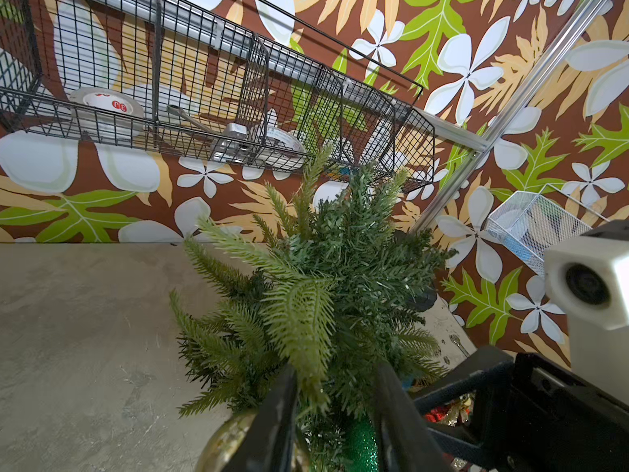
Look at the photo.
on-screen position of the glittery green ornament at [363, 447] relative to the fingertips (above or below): below
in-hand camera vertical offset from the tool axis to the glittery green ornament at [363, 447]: 13.7cm down
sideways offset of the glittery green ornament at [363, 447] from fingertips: 2.1cm to the right
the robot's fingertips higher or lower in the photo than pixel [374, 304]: lower
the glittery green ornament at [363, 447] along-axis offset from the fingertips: 4.7cm
